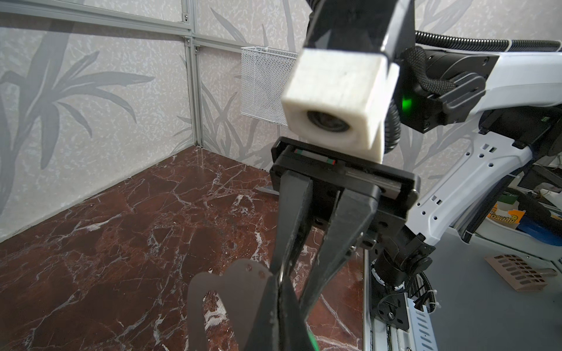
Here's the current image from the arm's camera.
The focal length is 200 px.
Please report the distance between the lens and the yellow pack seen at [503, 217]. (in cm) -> 57.5
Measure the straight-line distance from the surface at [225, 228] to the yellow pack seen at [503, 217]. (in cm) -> 79.6
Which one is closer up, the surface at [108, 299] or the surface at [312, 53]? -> surface at [312, 53]
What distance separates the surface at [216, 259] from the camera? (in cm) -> 43.4
